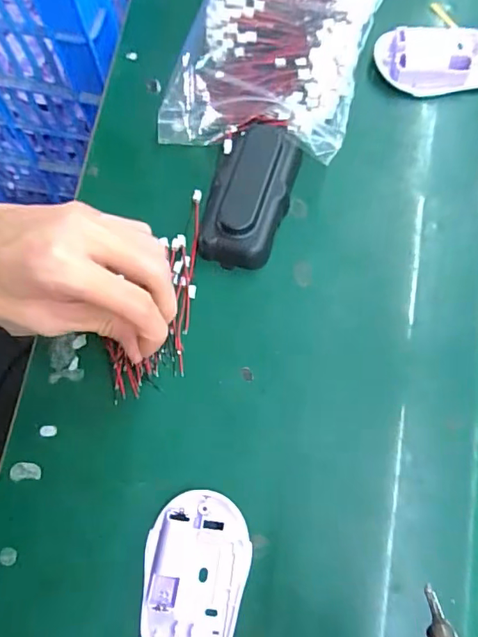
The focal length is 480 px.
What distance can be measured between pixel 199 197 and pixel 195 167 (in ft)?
0.09

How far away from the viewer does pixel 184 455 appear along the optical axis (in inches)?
11.98

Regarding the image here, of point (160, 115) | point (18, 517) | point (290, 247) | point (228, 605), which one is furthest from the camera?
point (160, 115)

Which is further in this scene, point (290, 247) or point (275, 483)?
point (290, 247)

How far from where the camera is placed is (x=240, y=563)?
27.0cm

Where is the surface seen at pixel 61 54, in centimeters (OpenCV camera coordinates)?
(-15.5, -22.6, 48.4)

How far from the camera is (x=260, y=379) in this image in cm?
32.0

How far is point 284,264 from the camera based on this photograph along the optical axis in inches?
13.68

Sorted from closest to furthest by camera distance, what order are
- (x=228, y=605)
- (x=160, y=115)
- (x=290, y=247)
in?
(x=228, y=605) → (x=290, y=247) → (x=160, y=115)

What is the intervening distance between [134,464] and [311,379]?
0.426ft

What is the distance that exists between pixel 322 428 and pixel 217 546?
0.10 meters

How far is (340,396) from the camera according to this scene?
313 mm

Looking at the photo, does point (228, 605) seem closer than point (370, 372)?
Yes

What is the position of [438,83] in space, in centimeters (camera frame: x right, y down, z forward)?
(15.3, -17.2, 38.9)

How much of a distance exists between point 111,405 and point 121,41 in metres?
0.30

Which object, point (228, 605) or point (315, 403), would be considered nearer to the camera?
point (228, 605)

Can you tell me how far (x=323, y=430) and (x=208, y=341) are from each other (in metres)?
0.10

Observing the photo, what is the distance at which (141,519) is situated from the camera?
0.28 meters

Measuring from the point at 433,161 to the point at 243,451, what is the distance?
257 millimetres

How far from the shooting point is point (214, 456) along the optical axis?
0.30 m

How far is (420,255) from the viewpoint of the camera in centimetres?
34.6

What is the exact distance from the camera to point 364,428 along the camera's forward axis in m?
0.30

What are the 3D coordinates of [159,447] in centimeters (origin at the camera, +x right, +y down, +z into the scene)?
(-5.1, 8.7, 30.6)
